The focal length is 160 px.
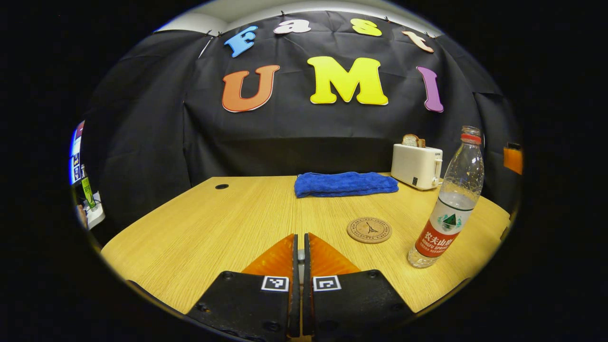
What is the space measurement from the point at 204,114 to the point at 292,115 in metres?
0.463

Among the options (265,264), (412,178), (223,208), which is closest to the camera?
(265,264)

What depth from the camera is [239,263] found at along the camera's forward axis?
0.580 ft

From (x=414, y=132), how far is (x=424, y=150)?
23.8cm

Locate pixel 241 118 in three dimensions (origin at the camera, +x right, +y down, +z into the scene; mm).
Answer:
(-277, -289, 608)

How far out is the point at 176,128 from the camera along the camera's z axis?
575 mm

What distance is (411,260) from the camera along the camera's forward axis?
0.144 metres

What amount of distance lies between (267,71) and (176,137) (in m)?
0.611

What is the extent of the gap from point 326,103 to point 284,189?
42.7 centimetres

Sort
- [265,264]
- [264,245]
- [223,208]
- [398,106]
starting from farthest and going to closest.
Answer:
[398,106]
[223,208]
[264,245]
[265,264]

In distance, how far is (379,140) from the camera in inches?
22.15

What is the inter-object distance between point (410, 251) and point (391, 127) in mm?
568

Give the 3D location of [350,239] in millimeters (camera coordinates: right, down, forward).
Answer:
(87, 133, 241)

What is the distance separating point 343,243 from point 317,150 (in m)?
0.452

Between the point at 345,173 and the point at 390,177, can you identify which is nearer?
the point at 390,177

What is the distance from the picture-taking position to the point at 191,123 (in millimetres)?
617

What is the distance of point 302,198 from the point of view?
43.0 centimetres

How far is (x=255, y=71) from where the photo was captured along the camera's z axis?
567 millimetres

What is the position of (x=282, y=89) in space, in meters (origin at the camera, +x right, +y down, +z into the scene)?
(-0.087, -0.428, 0.571)

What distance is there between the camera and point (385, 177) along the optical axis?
1.509 feet

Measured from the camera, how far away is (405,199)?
14.37 inches

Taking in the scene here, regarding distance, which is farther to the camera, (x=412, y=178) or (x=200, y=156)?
(x=200, y=156)

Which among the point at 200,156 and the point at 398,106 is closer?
the point at 398,106
